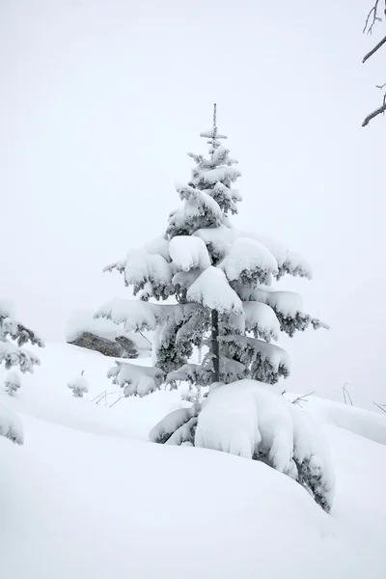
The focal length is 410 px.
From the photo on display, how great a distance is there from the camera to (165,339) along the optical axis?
7551 millimetres

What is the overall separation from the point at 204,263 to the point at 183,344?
1738mm

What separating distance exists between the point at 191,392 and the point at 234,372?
42.1 feet

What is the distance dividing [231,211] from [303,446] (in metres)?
4.68

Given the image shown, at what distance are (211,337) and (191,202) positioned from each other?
2.57 m

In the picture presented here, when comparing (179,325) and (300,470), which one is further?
(179,325)

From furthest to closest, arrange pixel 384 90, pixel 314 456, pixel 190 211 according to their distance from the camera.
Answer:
pixel 190 211, pixel 314 456, pixel 384 90

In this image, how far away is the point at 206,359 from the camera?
802 cm

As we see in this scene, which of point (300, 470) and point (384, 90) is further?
point (300, 470)

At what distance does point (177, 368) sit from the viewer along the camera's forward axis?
808 cm

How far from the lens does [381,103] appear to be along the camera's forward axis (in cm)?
291

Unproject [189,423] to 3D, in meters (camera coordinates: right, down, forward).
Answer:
(-0.06, 2.44, 7.48)

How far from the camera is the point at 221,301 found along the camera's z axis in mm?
6512

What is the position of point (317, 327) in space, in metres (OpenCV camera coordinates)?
(2.32, 0.71, 7.67)

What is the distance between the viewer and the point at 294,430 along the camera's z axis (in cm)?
643

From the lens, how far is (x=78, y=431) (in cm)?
695

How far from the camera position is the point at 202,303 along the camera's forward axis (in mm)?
7082

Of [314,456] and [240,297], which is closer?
[314,456]

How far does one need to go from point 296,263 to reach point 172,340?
2683 millimetres

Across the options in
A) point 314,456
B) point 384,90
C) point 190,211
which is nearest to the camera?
point 384,90

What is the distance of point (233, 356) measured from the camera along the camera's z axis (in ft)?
26.4

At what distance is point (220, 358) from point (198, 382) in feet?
2.31

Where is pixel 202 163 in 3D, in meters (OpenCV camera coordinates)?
(0.19, -2.58, 8.42)
